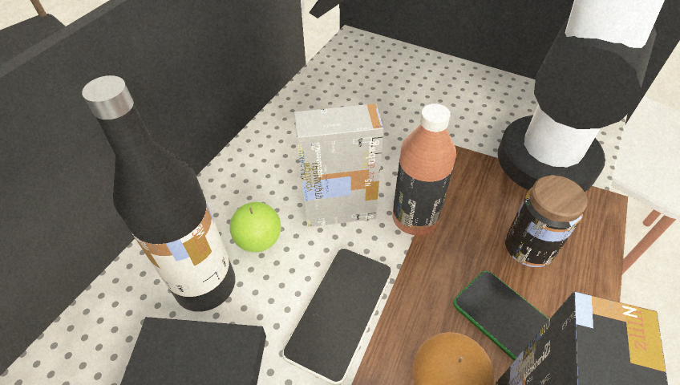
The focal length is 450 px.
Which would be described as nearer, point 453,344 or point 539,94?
point 453,344

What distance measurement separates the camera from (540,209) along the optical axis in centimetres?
49.9

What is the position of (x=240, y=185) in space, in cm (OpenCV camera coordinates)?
(-14.5, -1.0, 66.4)

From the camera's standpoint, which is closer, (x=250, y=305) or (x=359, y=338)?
(x=359, y=338)

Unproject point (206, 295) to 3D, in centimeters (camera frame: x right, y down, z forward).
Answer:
(-15.2, 11.7, 51.7)

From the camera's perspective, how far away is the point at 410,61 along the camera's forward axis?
84.9 cm

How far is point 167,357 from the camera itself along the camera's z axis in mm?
478

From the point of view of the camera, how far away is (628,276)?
61.98 inches

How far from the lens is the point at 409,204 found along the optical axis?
1.840 feet

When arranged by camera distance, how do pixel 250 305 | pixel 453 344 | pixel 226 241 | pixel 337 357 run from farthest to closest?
pixel 226 241, pixel 250 305, pixel 337 357, pixel 453 344

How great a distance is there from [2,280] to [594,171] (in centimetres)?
80.3

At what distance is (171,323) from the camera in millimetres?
501

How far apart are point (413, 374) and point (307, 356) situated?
118 millimetres

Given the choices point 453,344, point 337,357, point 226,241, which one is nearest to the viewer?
point 453,344

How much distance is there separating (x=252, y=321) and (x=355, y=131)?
0.25 m

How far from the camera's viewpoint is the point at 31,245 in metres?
0.61

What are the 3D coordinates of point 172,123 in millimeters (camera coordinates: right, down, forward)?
(-280, -116, 760)

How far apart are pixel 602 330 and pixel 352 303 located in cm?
28.8

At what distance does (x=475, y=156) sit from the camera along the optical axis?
0.69m

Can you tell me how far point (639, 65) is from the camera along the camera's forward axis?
19.08 inches

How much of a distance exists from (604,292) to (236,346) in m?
0.44

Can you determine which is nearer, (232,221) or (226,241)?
(232,221)

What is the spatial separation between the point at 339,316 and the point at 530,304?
0.23m
